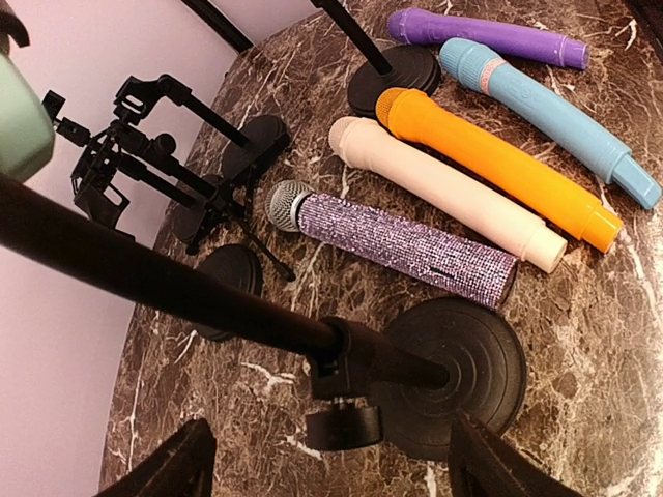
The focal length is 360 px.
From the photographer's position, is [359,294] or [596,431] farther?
[359,294]

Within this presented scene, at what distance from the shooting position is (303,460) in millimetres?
256

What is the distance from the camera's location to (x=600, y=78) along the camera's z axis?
22.2 centimetres

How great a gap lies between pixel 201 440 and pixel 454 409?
0.560 ft

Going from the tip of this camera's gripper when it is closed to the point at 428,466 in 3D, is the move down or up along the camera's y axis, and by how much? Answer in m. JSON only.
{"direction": "down", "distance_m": 0.092}

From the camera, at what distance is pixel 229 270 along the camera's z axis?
0.368m

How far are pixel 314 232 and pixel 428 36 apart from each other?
0.837 feet

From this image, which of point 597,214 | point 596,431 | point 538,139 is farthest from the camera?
point 538,139

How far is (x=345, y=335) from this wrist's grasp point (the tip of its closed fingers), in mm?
33

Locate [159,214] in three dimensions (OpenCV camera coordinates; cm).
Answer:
(-29.8, -6.4, 59.9)

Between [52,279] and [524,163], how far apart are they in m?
0.605

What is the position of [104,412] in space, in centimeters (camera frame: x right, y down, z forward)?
(-36.9, 27.4, 47.7)

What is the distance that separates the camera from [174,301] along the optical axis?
0.070 meters

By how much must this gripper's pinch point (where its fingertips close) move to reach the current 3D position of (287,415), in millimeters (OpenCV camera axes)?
(-33, 88, 190)

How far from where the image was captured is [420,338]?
23.0 cm

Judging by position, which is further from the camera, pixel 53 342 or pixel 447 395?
pixel 53 342

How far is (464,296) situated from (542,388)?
0.081m

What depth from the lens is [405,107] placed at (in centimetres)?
28.3

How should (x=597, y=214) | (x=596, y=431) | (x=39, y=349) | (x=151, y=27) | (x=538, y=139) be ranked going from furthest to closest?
(x=151, y=27), (x=39, y=349), (x=538, y=139), (x=597, y=214), (x=596, y=431)

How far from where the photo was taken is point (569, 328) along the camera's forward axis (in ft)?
0.607

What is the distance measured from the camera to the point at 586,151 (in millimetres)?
193

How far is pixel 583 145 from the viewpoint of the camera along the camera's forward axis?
194 millimetres

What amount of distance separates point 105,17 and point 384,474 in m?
0.800

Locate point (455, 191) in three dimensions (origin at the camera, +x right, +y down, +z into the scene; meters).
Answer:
(0.096, -0.042, 0.242)

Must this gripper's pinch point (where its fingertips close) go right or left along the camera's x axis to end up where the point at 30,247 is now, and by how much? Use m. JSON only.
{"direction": "left", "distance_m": 0.054}

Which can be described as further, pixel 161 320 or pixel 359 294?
pixel 161 320

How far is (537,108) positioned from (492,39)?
109mm
